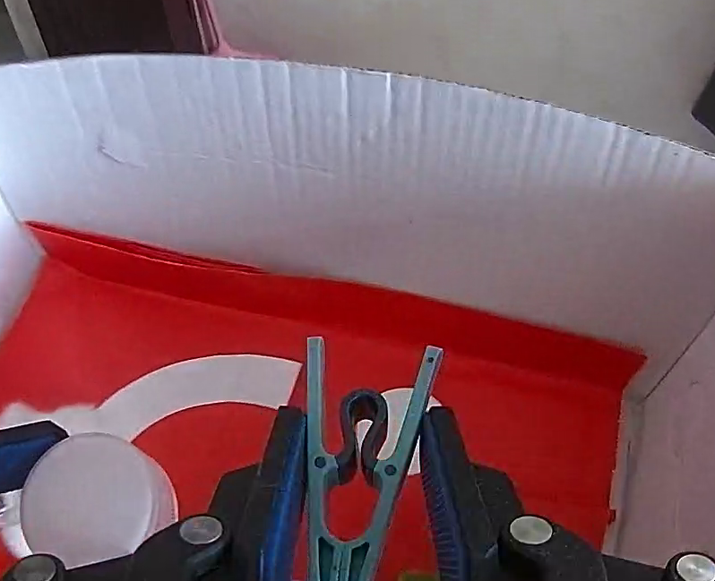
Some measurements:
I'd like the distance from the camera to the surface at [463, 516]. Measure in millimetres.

82 mm, roughly.

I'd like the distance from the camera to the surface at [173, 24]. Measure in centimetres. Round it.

Roughly 97 cm.

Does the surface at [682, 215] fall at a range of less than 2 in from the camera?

nope

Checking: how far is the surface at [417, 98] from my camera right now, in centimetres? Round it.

Maybe 13 cm.

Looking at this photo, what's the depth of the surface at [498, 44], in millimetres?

It's about 1176 mm away.

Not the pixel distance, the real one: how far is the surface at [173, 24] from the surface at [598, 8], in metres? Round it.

Straight line: 0.90 m.

